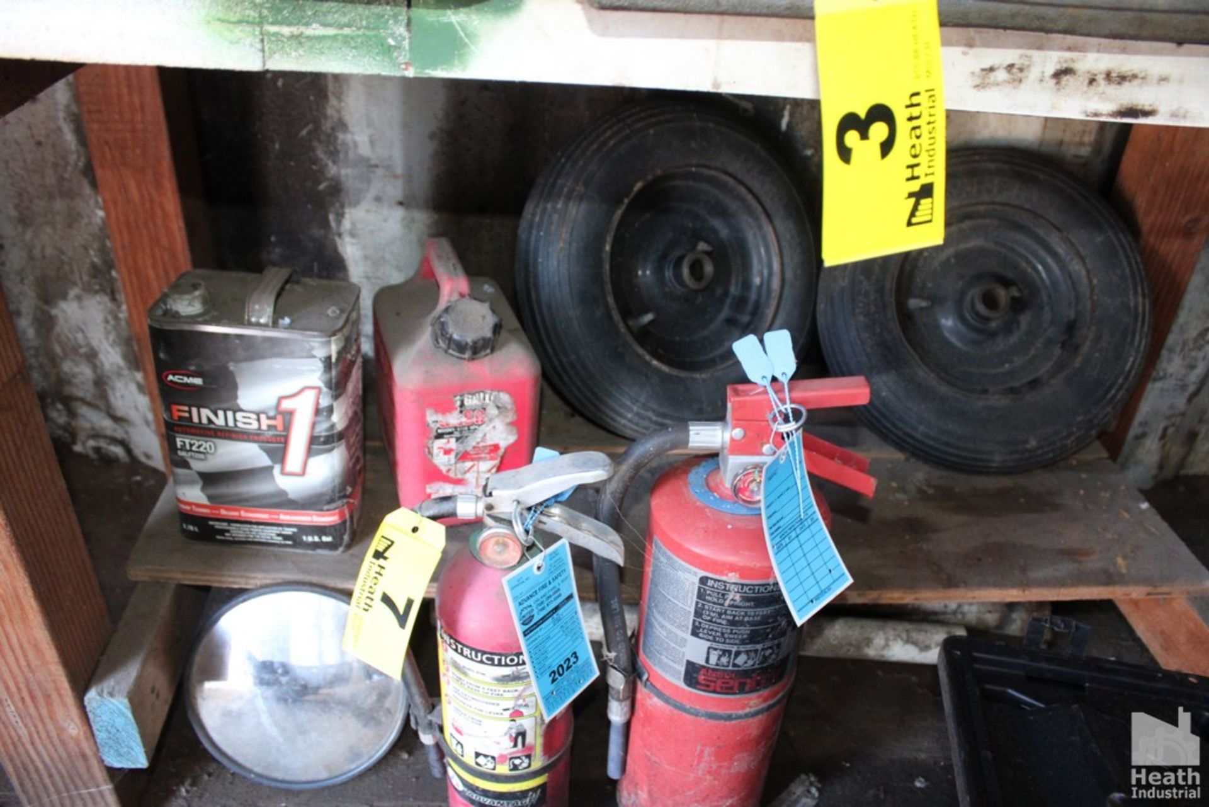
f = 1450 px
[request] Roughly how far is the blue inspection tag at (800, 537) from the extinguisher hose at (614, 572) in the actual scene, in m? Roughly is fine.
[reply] approx 0.19 m
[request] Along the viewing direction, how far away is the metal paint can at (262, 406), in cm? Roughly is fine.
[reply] The camera is 122 cm from the metal paint can at (262, 406).
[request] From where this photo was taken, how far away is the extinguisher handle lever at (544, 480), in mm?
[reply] The depth is 1061 mm.
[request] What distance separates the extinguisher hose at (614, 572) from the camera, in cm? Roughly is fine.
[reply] 122 cm.
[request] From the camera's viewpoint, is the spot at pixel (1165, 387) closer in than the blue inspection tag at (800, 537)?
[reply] No
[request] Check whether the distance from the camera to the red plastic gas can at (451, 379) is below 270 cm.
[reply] Yes
